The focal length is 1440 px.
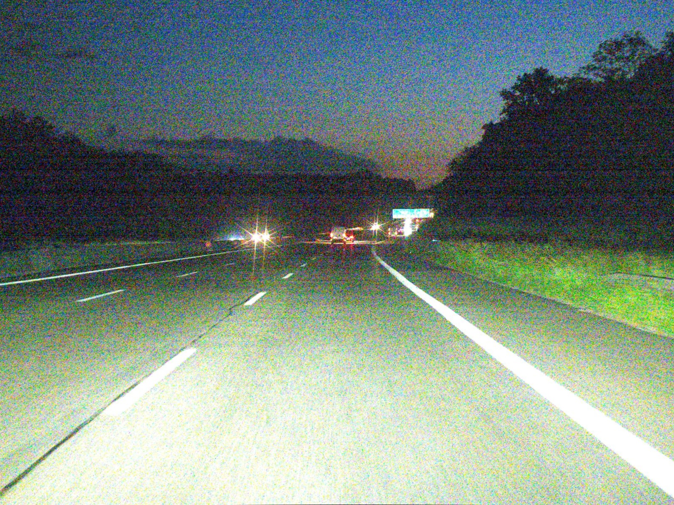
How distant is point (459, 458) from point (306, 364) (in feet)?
22.4

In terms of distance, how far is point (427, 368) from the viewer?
16.3 meters

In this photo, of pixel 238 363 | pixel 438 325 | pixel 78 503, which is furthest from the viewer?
pixel 438 325

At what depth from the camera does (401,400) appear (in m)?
13.1

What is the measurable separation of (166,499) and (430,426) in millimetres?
3602

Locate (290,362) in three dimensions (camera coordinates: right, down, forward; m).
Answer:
(-0.53, 1.27, 16.74)

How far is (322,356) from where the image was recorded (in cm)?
1747

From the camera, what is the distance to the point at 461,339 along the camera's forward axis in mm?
20402

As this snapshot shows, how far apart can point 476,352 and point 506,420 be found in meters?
6.76

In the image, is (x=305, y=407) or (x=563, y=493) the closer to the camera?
(x=563, y=493)

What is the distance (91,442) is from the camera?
10.2 m

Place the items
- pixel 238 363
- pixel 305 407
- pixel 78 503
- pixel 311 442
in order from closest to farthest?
pixel 78 503
pixel 311 442
pixel 305 407
pixel 238 363

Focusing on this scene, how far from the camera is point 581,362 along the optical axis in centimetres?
1717

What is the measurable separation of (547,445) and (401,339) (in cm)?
981

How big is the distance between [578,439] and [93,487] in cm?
396

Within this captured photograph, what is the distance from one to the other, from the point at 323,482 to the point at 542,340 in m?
12.1

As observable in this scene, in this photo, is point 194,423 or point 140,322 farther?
point 140,322

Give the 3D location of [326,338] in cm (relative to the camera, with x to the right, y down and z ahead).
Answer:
(-15, 122, 2068)

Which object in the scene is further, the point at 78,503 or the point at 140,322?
the point at 140,322

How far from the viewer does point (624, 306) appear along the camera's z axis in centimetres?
2612

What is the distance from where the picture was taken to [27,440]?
1024 cm

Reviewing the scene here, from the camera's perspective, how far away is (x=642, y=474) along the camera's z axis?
9214 mm

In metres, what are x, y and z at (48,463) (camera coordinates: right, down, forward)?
(-1.89, 1.38, 9.49)
